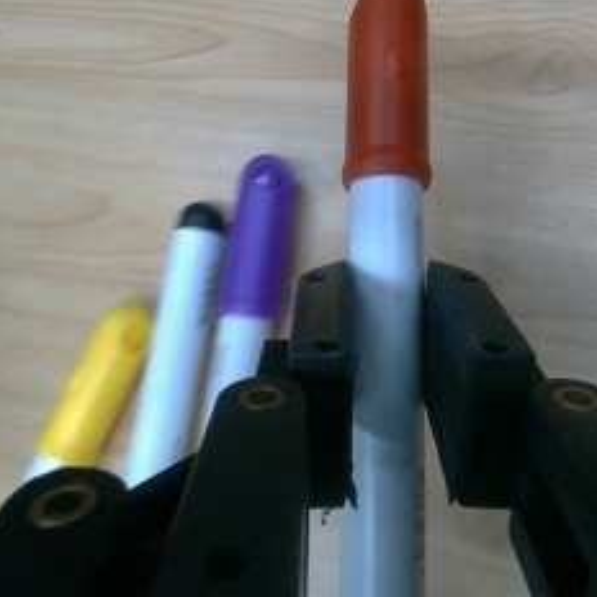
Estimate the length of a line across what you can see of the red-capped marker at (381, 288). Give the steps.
Physical size ≈ 1.2 cm
Edge pixels: (353, 288), (419, 288)
Size in the image = 419 − 353 = 66 px
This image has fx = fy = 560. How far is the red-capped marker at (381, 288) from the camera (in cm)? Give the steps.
Distance = focal length × physical size / size in the image = 560 × 1.2 / 66 = 10.2 cm
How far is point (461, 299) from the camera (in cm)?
8.9
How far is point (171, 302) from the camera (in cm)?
15.5
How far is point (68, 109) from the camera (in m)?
0.197
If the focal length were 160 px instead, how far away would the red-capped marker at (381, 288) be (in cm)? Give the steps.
Distance = focal length × physical size / size in the image = 160 × 1.2 / 66 = 2.9 cm
